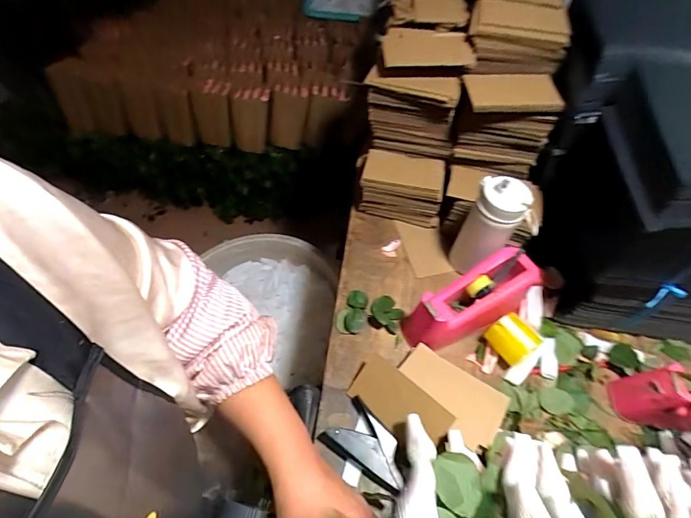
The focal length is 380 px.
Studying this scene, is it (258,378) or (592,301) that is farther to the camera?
(592,301)

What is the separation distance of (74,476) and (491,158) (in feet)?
2.26

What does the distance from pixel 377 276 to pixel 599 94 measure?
1.373 feet

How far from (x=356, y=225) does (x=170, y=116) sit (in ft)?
4.25

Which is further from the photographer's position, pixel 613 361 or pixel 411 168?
pixel 411 168

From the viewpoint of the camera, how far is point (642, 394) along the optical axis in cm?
52.3

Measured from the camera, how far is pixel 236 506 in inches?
13.92

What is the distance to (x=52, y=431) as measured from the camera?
0.21 m

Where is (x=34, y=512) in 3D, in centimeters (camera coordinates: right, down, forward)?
(-15.7, 12.8, 19.4)

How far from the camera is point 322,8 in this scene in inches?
88.98

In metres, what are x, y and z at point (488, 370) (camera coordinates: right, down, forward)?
(0.220, 0.171, 0.590)

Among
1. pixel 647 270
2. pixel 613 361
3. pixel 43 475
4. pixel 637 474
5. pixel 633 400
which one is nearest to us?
pixel 43 475

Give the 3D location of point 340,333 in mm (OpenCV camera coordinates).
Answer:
(-8, 121, 620)

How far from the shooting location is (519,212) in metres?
0.54

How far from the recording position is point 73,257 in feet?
0.77

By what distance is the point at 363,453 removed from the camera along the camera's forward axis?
1.662 ft

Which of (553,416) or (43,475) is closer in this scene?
(43,475)

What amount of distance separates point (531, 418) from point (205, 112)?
5.087ft

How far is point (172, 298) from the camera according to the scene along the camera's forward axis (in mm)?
364

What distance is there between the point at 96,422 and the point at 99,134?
194.8 cm

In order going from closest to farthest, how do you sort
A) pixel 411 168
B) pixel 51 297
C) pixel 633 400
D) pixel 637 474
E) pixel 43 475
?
pixel 43 475
pixel 51 297
pixel 637 474
pixel 633 400
pixel 411 168

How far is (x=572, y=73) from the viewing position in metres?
0.76

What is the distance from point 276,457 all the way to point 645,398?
1.628 ft
